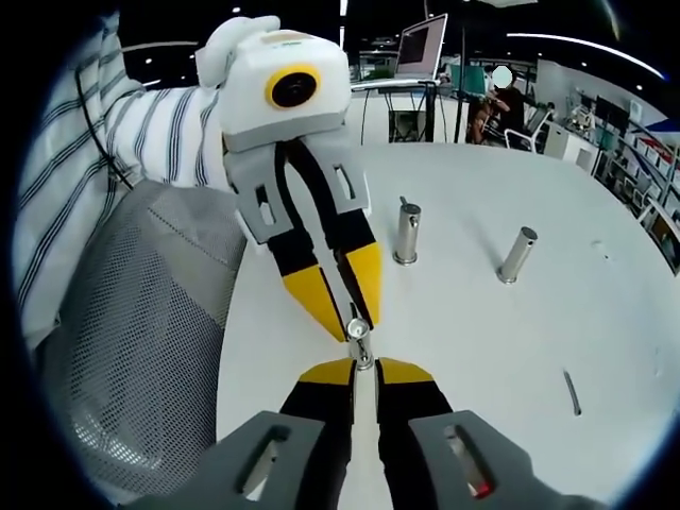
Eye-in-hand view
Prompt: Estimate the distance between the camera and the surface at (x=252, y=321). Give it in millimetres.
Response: 204

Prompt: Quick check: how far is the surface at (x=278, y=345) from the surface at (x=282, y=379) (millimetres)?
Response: 33

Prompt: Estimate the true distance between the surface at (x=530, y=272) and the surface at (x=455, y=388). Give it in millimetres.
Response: 174

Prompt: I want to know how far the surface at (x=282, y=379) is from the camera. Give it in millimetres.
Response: 162

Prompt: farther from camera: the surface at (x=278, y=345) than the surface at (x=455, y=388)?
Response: yes

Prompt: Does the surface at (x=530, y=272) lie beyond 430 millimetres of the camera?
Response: no

